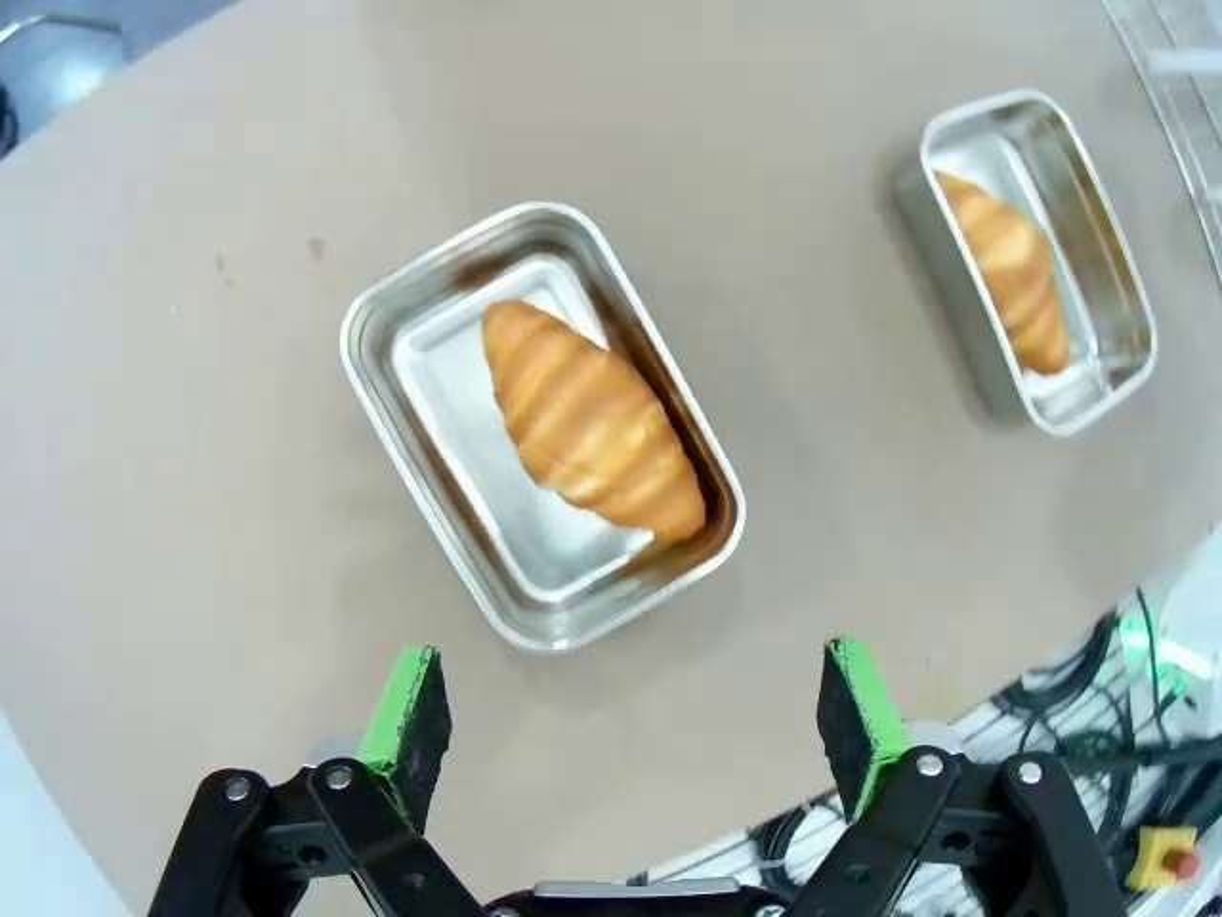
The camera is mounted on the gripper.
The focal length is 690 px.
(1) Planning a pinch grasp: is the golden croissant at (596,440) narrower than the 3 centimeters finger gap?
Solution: no
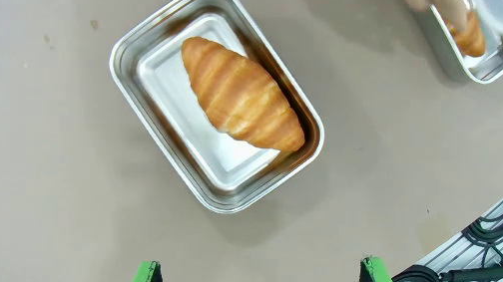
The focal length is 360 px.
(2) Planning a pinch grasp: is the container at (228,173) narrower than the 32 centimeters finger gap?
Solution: yes
